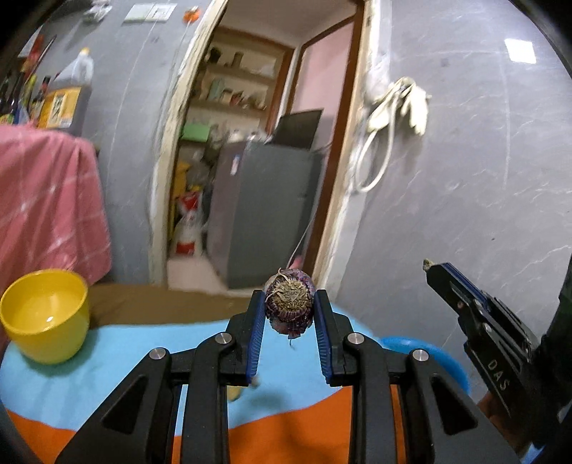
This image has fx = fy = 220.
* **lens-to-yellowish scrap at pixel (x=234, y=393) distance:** 17.0 cm
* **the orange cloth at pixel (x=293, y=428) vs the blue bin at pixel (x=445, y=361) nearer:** the orange cloth
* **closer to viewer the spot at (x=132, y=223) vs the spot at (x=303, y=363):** the spot at (x=303, y=363)
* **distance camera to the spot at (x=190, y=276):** 126.5 cm
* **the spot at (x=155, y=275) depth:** 63.7 cm
